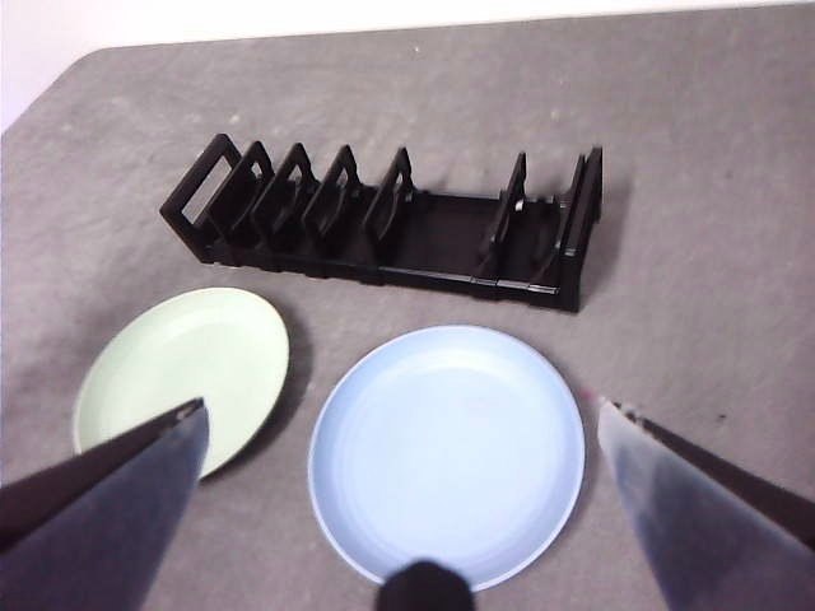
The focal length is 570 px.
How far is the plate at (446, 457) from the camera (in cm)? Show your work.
Real size ≈ 19.9 cm
Edge pixels: (311, 445), (583, 466)
Apparent size = √((583 - 311)² + (466 - 445)²) = 273 px
Distance = focal length · real size / apparent size = 570 · 19.9 / 273 = 41.5 cm
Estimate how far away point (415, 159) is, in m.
0.633
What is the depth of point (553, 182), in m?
0.563
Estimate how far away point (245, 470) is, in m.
0.462
